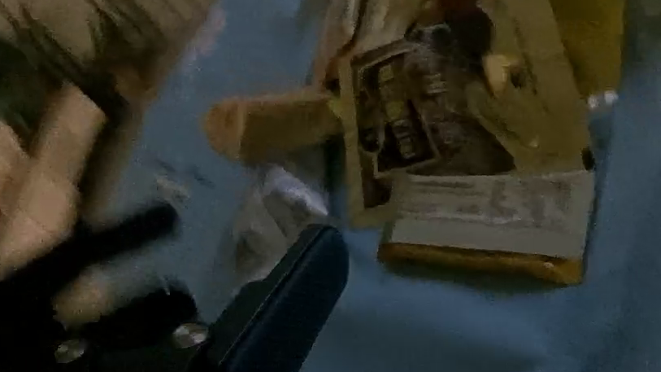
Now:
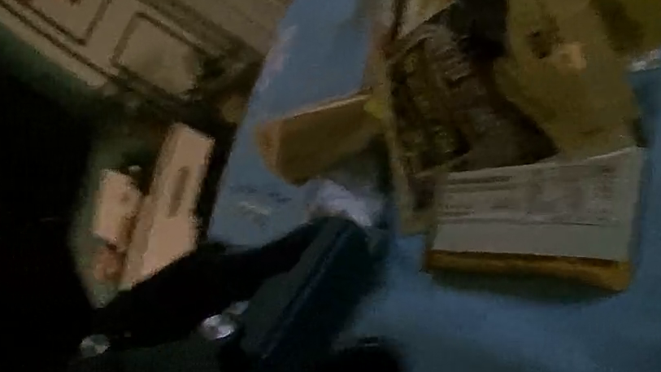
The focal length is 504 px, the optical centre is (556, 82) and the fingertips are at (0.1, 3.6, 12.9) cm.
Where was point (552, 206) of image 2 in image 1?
[514, 212]
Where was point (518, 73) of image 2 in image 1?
[490, 98]
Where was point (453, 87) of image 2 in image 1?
[426, 100]
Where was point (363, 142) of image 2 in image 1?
[319, 137]
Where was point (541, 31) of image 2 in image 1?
[517, 65]
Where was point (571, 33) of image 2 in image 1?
[544, 72]
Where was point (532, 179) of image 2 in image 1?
[495, 188]
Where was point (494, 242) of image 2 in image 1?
[457, 239]
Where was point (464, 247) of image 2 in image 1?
[426, 241]
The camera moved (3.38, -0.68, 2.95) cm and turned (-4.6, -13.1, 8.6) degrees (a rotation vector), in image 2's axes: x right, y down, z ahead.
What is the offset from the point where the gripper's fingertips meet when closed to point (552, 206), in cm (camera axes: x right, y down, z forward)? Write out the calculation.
Match in image 1: (514, 212)
Lens distortion: small
Without the rotation = (514, 212) rotated by (4.6, 13.1, -8.6) degrees = (646, 167)
Disparity in x = 646 - 552 = 94 px
Pixels from centre = 646 - 556 = 90 px
Depth = (focal length * move right - pixels from centre * move ahead) / disparity = (504 * 3.38 - 90 * 2.95) / 94 = (1703.52 - 265.5) / 94 = 1438.02 / 94 = 15.3 cm
Right of the camera = (x - centre x) * depth / focal length = (552 - 556) * 15.3 / 504 = -0.1 cm
Down from the camera = (y - centre y) * depth / focal length = (206 - 82) * 15.3 / 504 = 3.8 cm
From the fingertips = (right, down, depth) - fingertips = (-0.1, 3.8, 15.3) - (0.1, 3.6, 12.9) = (-0.2, 0.2, 2.4) cm
Would closing now pinch that exact spot? no
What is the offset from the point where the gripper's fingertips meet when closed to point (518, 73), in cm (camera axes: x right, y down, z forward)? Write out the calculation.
Match in image 1: (490, 98)
Lens distortion: small
Without the rotation = (490, 98) rotated by (4.6, 13.1, -8.6) degrees = (605, 59)
Disparity in x = 605 - 518 = 87 px
Pixels from centre = 605 - 556 = 49 px
Depth = (focal length * move right - pixels from centre * move ahead) / disparity = (504 * 3.38 - 49 * 2.95) / 87 = (1703.52 - 144.55) / 87 = 1558.97 / 87 = 17.9 cm
Right of the camera = (x - centre x) * depth / focal length = (518 - 556) * 17.9 / 504 = -1.3 cm
Down from the camera = (y - centre y) * depth / focal length = (73 - 82) * 17.9 / 504 = -0.3 cm
From the fingertips = (right, down, depth) - fingertips = (-1.3, -0.3, 17.9) - (0.1, 3.6, 12.9) = (-1.4, -3.9, 5.0) cm
Would closing now pinch that exact spot? no
